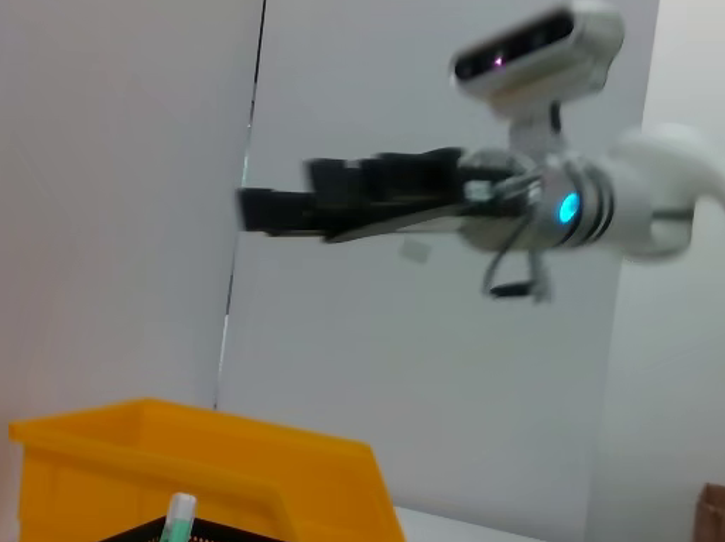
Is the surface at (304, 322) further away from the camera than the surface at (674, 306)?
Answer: No.
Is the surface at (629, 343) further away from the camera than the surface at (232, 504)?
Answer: Yes.
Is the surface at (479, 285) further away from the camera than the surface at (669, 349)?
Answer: No.
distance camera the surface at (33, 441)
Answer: 50.9 cm.
